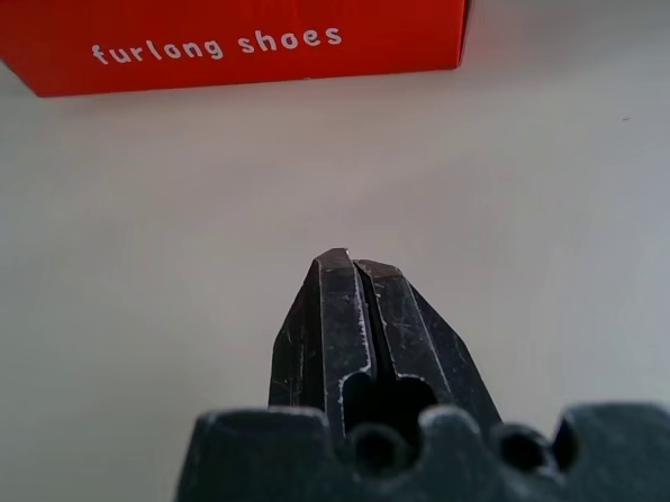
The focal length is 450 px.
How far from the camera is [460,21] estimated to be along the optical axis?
18.0 cm

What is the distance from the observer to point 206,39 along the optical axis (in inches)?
7.73

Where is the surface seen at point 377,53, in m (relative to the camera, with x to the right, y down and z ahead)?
(0.018, -0.087, 0.195)

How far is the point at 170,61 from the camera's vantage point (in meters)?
0.21

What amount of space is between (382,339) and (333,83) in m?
0.16

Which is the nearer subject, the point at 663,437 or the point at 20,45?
the point at 663,437

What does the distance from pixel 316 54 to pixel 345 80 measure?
18 mm

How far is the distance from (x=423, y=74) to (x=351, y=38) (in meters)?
0.04

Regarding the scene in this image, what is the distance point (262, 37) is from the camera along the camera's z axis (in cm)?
19.3

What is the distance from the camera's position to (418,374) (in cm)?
6.2

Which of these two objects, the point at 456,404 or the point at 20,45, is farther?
the point at 20,45

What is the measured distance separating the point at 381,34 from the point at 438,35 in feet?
0.08

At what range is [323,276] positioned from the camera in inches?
3.02

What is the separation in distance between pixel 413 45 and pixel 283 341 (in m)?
0.16

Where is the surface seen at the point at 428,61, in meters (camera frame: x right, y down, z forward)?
(0.041, -0.083, 0.194)

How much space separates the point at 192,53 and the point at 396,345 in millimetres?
190

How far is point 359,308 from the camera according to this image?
71 millimetres

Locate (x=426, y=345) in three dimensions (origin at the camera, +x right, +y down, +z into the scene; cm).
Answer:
(1.4, 1.4, 6.6)

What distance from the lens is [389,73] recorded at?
0.656ft

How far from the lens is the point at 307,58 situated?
20.0 cm
